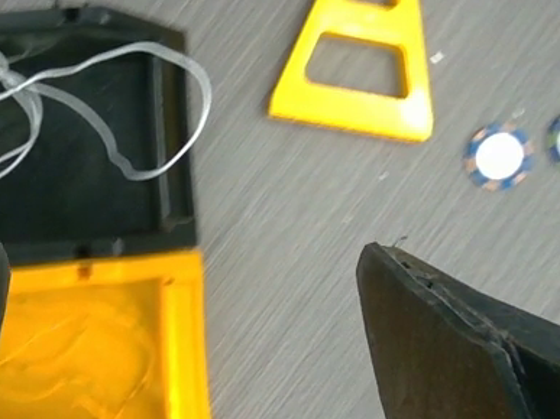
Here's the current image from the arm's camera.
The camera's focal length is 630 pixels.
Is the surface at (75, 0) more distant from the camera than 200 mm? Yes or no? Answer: yes
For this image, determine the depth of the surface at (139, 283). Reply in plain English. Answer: Around 356 mm.
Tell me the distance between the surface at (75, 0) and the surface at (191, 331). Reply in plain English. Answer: The distance is about 204 mm.
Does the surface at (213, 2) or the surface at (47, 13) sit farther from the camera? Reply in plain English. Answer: The surface at (213, 2).
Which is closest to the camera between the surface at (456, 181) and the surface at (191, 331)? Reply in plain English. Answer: Should be the surface at (191, 331).
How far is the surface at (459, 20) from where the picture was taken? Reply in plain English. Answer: 399 mm.
